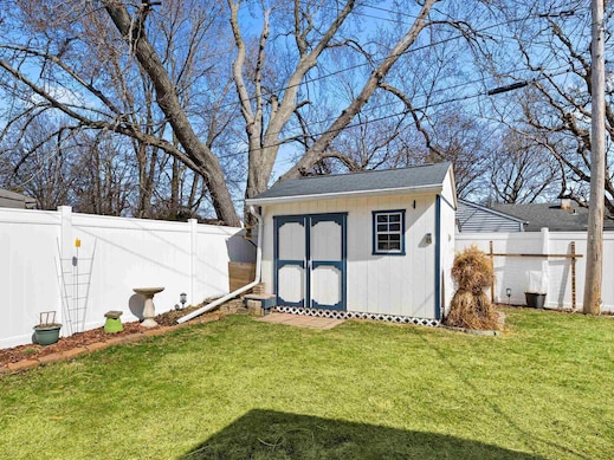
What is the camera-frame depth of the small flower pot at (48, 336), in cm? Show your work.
Edges: (32, 335), (60, 335)
Actual span parallel to the image plane ≈ 34.8 cm
Span in pixels = 60 - 32 = 28 px
Focal length ≈ 350 px
Depth = focal length · actual span / span in pixels = 350 · 34.8 / 28 = 435.0 cm
